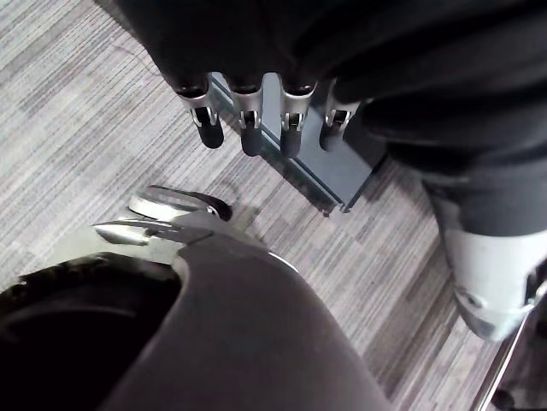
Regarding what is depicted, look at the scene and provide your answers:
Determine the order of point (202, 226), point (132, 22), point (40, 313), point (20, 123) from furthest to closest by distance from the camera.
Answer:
point (20, 123), point (202, 226), point (40, 313), point (132, 22)

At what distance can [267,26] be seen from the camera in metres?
0.06

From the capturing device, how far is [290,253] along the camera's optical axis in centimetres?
62.5

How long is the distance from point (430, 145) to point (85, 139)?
0.64m

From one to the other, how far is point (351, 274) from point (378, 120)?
0.64 m

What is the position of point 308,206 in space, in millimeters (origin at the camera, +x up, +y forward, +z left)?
(16, 641, -69)

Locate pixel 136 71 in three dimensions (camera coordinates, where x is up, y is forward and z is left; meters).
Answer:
(0.297, 0.547, 0.304)

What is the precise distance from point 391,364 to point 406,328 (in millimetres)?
103

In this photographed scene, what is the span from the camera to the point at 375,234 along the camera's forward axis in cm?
69.0

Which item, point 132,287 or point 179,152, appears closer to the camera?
point 132,287

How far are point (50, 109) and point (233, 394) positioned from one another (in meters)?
0.66

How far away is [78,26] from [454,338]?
120.2 centimetres

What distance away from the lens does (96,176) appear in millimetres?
524

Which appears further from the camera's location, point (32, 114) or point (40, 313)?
point (32, 114)

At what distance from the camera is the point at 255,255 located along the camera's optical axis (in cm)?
16.3

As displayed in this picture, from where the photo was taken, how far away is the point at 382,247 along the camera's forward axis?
69.6 centimetres

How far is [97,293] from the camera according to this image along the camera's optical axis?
119mm

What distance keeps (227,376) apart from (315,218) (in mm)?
575

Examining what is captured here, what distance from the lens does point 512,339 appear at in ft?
1.99

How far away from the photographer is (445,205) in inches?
3.20

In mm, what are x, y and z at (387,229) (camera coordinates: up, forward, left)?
(-43, 701, -287)

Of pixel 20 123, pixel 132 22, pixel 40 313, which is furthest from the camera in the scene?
pixel 20 123

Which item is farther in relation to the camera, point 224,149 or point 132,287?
point 224,149
